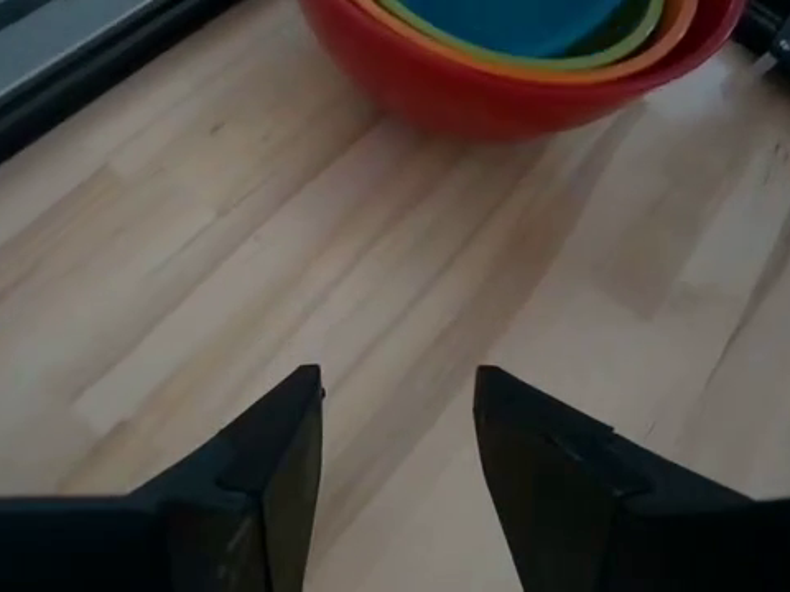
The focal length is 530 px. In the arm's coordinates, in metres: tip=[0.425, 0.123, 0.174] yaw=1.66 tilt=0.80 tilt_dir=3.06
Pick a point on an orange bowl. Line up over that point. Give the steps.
Orange bowl: pixel (557, 76)
Spot straight below the gripper: (322, 484)
Offset right in the picture ≈ 0.089 m
Offset up in the picture ≈ 0.161 m
Picture right, in the arm's axes = (cos(yaw), sin(yaw)) = (cos(1.66), sin(1.66)) = (-0.089, 0.996)
Picture up, in the arm's axes = (-sin(yaw), cos(yaw)) = (-0.996, -0.089)
Move = offset right × picture right + offset up × picture up = 0.089 × (-0.089, 0.996) + 0.161 × (-0.996, -0.089) = (-0.168, 0.074) m
Target = tip + move = (0.425, 0.123) + (-0.168, 0.074) = (0.257, 0.197) m
Length of the move = √((-0.168)² + 0.074²) = 0.184 m
Lined up before moving (within 0.02 m)? 0.184 ≥ 0.02, so no
